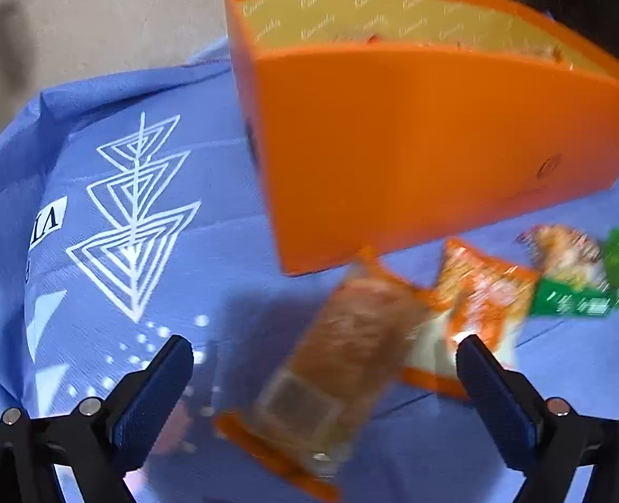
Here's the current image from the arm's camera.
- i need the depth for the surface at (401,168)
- 11.9 centimeters
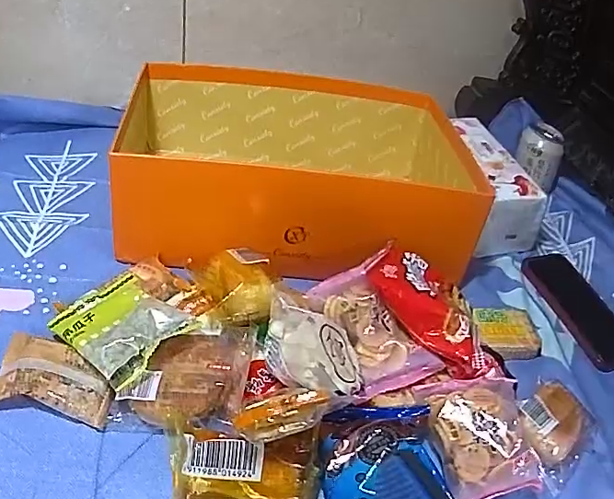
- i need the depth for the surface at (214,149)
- 66.8 centimeters
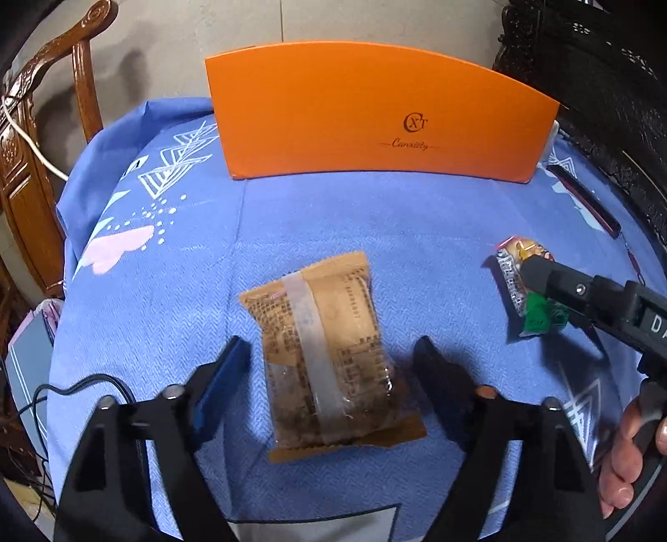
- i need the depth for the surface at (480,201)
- 19.7 centimeters
